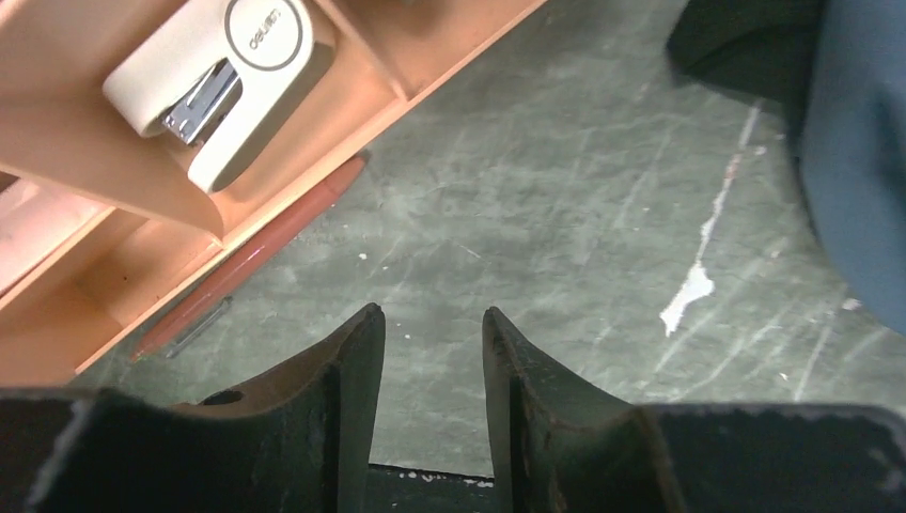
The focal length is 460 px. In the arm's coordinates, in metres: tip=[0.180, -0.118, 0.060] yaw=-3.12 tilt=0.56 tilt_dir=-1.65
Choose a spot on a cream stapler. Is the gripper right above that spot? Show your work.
Cream stapler: at (214, 75)
Where the gripper would land: (430, 256)
Offset right in the image ≈ -0.061 m
Offset up in the image ≈ 0.071 m
Image right, in the arm's axes = (cos(yaw), sin(yaw)) = (cos(-3.12), sin(-3.12)) = (-1.000, -0.022)
Image up, in the arm's axes = (-sin(yaw), cos(yaw)) = (0.022, -1.000)
Move = offset right * image right + offset up * image up = -0.061 * (-1.000, -0.022) + 0.071 * (0.022, -1.000) = (0.063, -0.070) m
Goal = tip + move = (0.180, -0.118) + (0.063, -0.070) = (0.243, -0.188) m
Length of the move = sqrt(0.063^2 + (-0.070)^2) = 0.094 m
Lined up (within 0.02 m)? 0.094 >= 0.02, so no
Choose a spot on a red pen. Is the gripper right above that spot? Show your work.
Red pen: at (256, 251)
Where the gripper would land: (430, 256)
Offset right in the image ≈ -0.074 m
Offset up in the image ≈ 0.005 m
Image right, in the arm's axes = (cos(yaw), sin(yaw)) = (cos(-3.12), sin(-3.12)) = (-1.000, -0.022)
Image up, in the arm's axes = (-sin(yaw), cos(yaw)) = (0.022, -1.000)
Move = offset right * image right + offset up * image up = -0.074 * (-1.000, -0.022) + 0.005 * (0.022, -1.000) = (0.074, -0.003) m
Goal = tip + move = (0.180, -0.118) + (0.074, -0.003) = (0.254, -0.121) m
Length of the move = sqrt(0.074^2 + (-0.003)^2) = 0.074 m
Lined up (within 0.02 m)? 0.074 >= 0.02, so no
